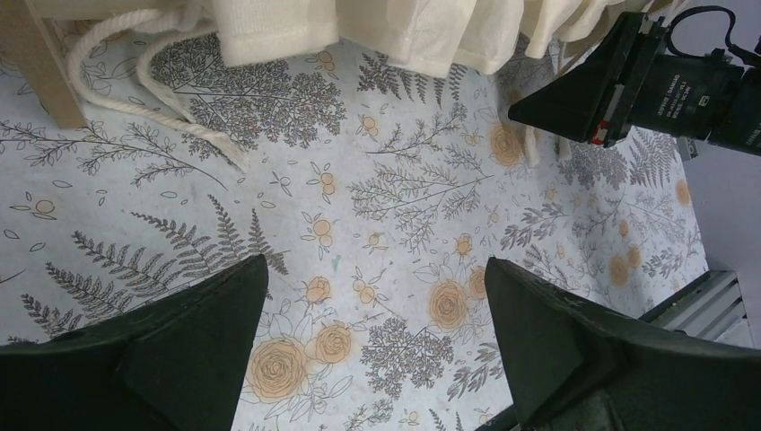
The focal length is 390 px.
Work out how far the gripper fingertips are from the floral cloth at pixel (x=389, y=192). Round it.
7 inches
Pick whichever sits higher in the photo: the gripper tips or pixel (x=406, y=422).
the gripper tips
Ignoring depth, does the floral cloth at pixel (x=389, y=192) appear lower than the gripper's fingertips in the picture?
no
